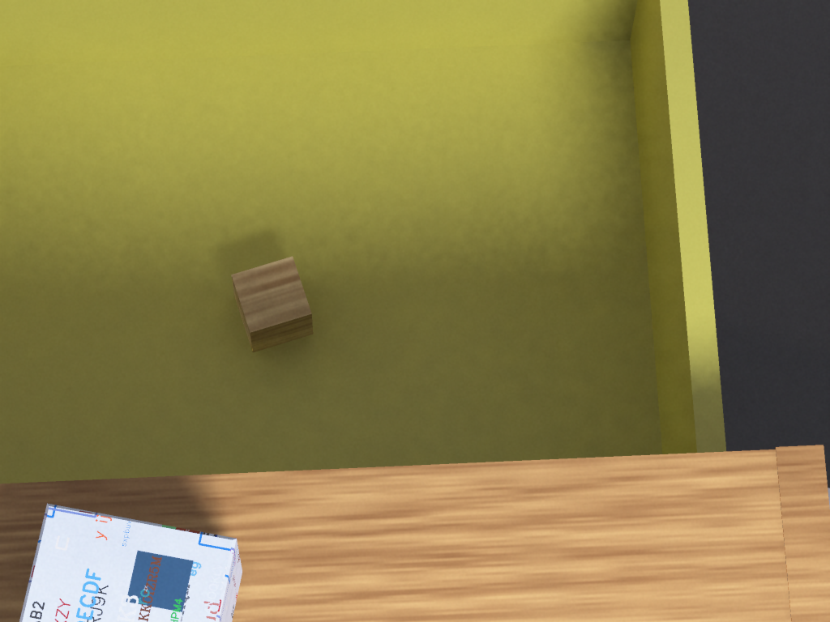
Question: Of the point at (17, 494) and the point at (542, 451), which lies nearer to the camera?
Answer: point at (17, 494)

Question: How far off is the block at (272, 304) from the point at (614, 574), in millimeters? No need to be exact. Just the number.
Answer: 175

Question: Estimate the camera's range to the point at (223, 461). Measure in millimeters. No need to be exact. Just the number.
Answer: 916

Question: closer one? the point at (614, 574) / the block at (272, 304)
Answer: point at (614, 574)

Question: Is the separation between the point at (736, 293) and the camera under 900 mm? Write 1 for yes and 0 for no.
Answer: 0

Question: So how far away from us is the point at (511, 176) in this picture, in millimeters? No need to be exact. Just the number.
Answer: 947

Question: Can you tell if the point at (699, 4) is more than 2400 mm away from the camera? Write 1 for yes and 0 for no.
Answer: 0

